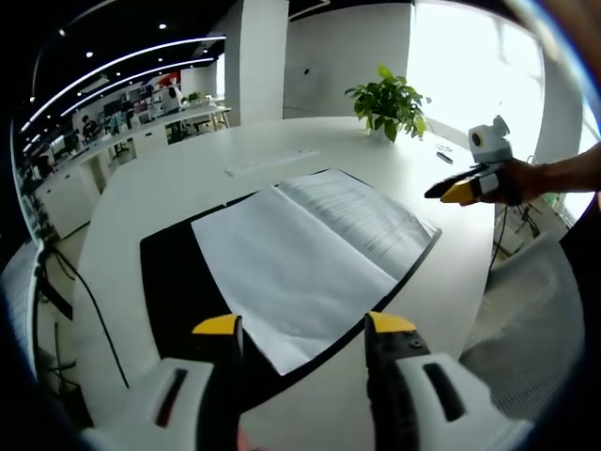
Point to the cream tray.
I can't find the cream tray in this picture.

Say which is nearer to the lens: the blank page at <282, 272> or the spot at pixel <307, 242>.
the blank page at <282, 272>

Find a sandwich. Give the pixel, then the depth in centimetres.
The camera can't see the sandwich from here.

